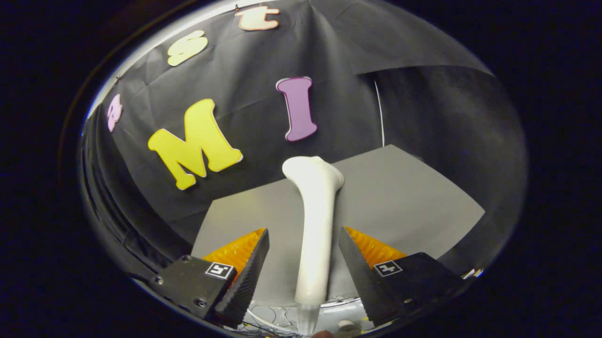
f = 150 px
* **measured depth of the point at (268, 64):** 16.6 in
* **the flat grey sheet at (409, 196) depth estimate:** 8.2 in
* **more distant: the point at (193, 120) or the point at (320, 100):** the point at (320, 100)
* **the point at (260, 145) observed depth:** 23.2 in
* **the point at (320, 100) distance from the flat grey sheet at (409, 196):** 20.6 in
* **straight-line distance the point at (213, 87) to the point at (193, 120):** 6.5 in
